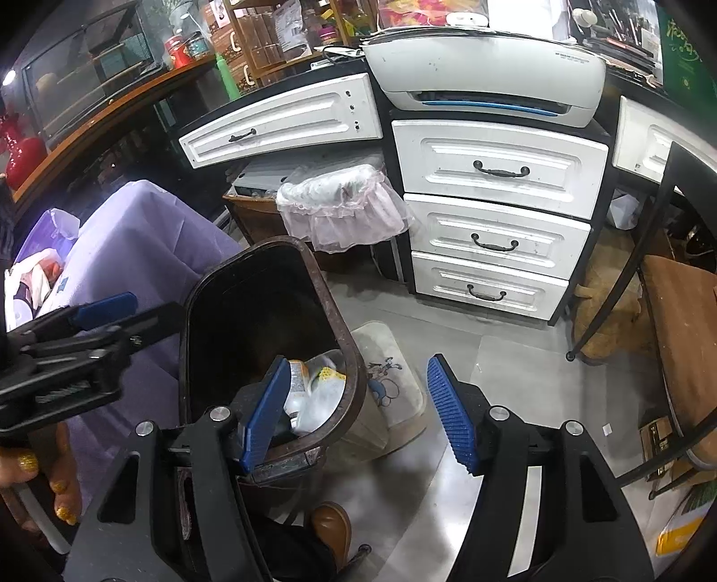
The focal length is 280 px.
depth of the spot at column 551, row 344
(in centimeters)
67.9 cm
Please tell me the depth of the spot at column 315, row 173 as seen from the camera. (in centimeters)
71.5 cm
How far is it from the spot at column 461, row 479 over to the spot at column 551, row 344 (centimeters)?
47.5 cm
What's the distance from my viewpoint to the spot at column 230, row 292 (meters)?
0.409 m
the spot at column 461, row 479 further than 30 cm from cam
yes
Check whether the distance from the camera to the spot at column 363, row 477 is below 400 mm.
no
